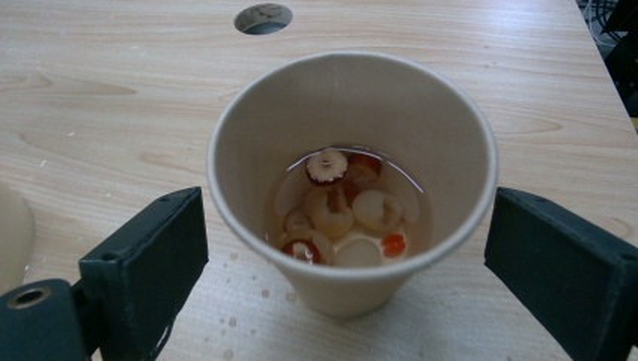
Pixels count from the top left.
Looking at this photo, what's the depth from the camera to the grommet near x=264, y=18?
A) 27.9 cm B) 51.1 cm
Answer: A) 27.9 cm
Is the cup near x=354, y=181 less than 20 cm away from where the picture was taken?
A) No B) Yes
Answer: B) Yes
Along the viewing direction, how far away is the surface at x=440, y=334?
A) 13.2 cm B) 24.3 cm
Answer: A) 13.2 cm
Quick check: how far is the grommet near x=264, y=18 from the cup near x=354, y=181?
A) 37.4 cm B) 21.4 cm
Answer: B) 21.4 cm
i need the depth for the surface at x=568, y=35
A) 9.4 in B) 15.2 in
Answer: A) 9.4 in
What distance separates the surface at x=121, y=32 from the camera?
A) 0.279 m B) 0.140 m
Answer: A) 0.279 m
